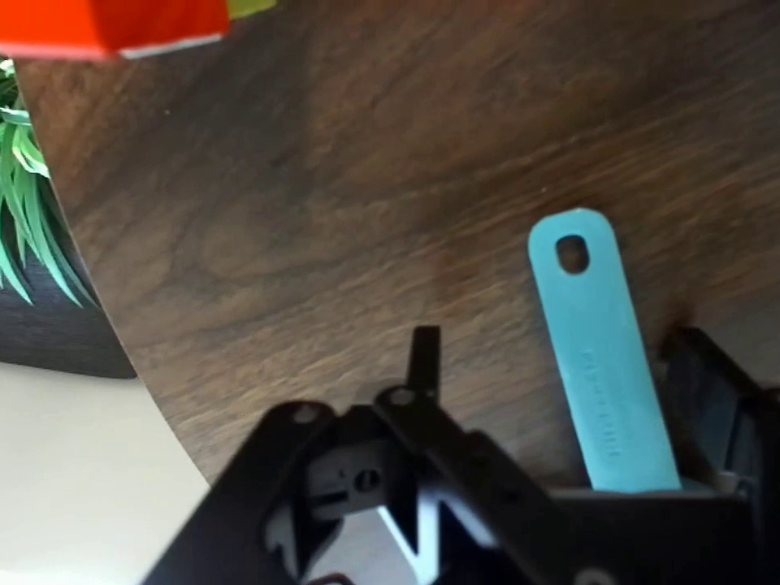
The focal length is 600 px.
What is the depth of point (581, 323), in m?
0.158
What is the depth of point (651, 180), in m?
0.148
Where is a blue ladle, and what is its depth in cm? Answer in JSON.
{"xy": [606, 358], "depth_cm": 15.7}
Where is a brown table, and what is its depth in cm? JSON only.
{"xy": [309, 244], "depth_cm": 17.2}
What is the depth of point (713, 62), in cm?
13.3
